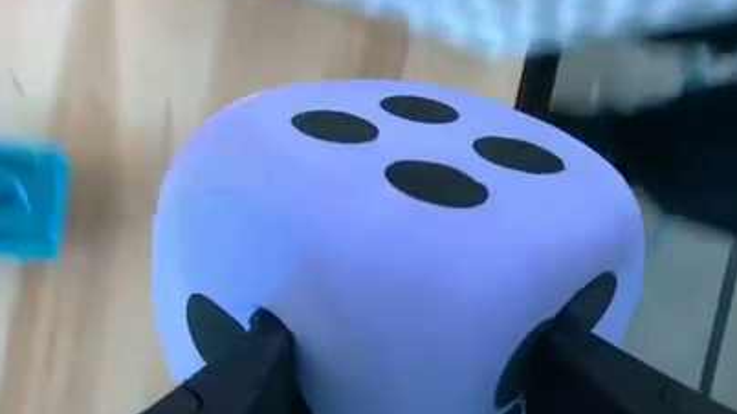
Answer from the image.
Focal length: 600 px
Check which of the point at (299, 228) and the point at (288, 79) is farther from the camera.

the point at (288, 79)

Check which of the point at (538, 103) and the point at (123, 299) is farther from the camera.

the point at (538, 103)

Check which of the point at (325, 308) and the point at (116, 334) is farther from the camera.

the point at (116, 334)

